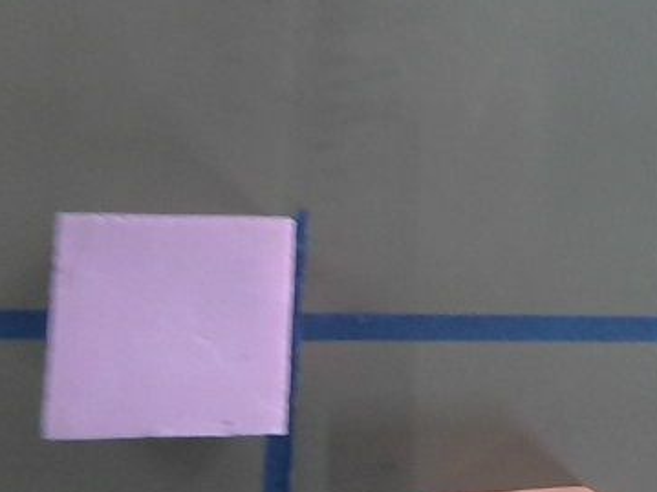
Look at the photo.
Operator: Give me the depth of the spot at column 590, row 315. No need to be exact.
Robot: Estimated at 12 inches.
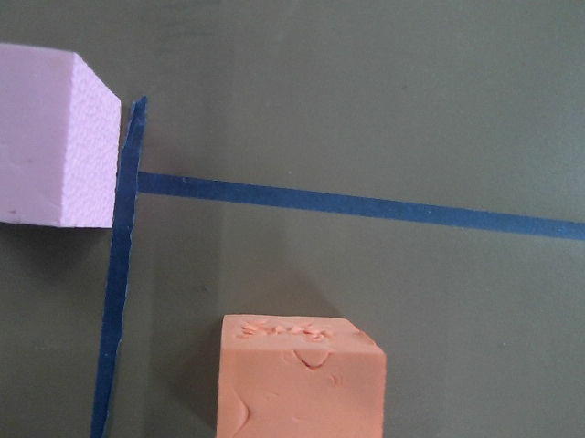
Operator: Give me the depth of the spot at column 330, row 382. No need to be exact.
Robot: Estimated at 6 inches.
